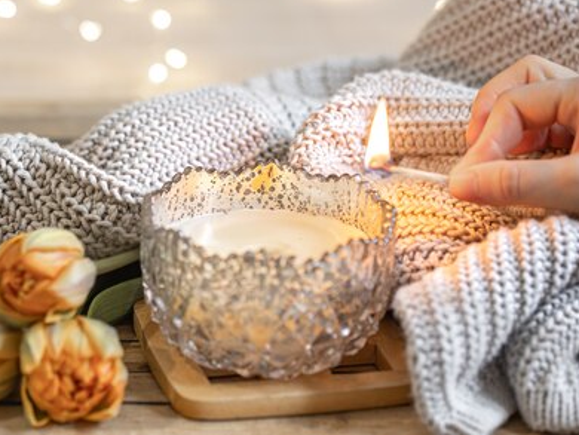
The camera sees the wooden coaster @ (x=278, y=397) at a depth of 0.67 meters.
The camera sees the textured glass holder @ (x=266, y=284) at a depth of 0.66 meters.
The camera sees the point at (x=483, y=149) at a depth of 0.73 meters.
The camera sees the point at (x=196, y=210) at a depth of 0.75 meters.
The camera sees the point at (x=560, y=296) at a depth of 0.68 meters.
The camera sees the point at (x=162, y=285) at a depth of 0.68 meters.
